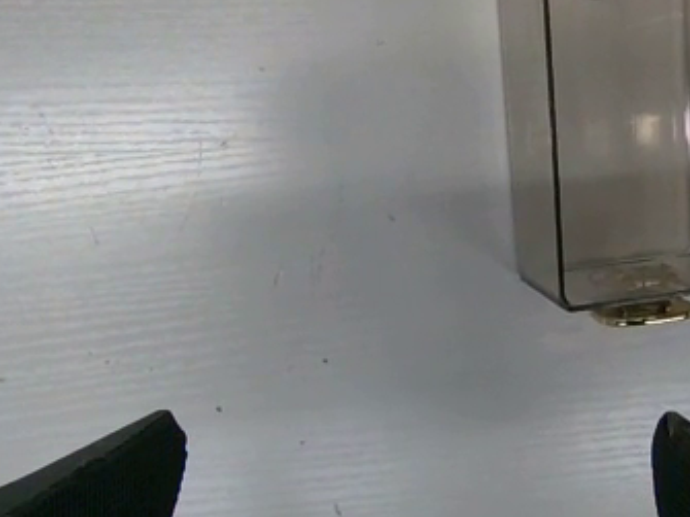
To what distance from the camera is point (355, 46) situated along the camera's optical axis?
12.34 inches

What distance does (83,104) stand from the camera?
311mm

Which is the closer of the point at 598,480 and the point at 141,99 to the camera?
the point at 141,99

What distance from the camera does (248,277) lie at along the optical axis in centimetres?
32.3

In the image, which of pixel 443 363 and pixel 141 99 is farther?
pixel 443 363

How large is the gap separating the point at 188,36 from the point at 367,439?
0.560ft

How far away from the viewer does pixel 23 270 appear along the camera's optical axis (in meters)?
0.32

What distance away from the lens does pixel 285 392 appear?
330mm

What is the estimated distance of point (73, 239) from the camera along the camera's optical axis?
1.042ft

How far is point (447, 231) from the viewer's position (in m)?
0.33

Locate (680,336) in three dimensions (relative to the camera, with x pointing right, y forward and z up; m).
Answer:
(0.146, 0.338, -0.034)

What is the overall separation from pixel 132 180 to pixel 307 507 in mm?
149

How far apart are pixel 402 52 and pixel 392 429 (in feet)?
0.49

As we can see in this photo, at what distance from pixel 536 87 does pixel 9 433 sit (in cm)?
24.5

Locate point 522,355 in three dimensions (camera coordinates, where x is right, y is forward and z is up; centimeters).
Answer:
(7.5, 33.4, -4.1)

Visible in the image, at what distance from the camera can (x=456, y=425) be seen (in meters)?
0.34

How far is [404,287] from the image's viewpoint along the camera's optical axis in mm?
327

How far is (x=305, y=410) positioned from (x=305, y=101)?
0.401 feet

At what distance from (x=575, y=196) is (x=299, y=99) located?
0.379 ft

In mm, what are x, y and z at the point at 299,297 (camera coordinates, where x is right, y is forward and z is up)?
(-17, 326, -16)
